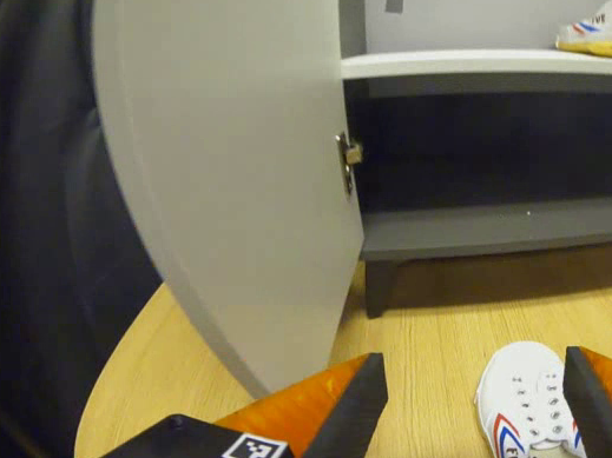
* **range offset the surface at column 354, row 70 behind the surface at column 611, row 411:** 10 inches
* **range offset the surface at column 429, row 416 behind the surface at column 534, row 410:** 3 inches
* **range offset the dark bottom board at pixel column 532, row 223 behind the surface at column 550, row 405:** 4 inches
